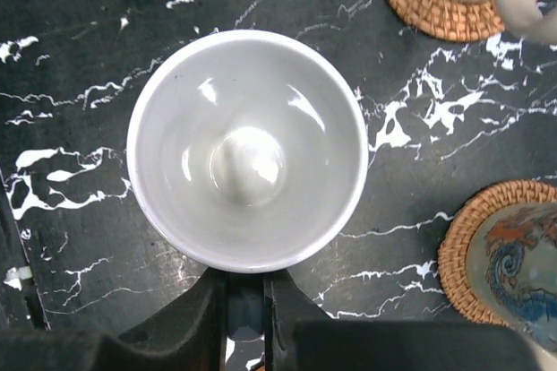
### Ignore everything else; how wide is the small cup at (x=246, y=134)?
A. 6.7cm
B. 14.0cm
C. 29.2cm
A.

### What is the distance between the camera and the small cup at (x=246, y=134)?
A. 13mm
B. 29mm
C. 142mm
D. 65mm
C.

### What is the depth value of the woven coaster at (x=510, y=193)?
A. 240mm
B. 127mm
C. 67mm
A.

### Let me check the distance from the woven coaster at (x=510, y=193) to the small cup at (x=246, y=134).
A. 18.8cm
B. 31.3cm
A.

